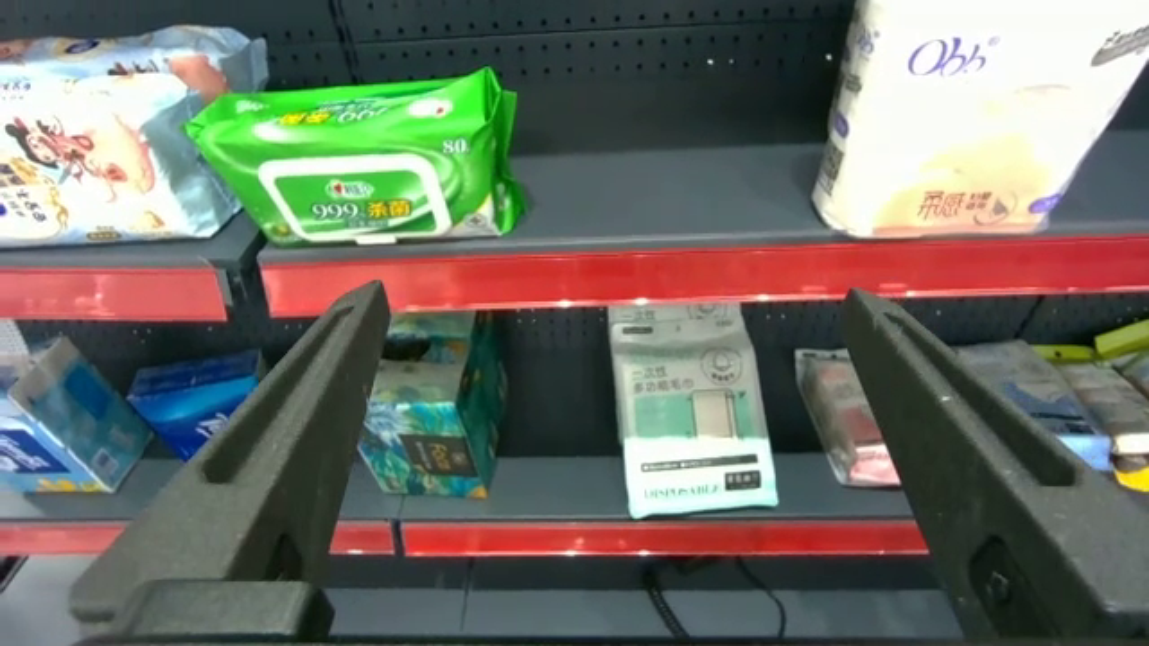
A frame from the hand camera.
So how long's the green wipes pack at 359,153?

Approx. 184 mm

Let's figure out how wide the green wipes pack at 359,153 is.

Approx. 98 mm

Estimate the camera's range to the green wipes pack at 359,153.

Approx. 366 mm

Tell me the distance from the viewpoint to the white tissue pack at 961,119.

Approx. 356 mm

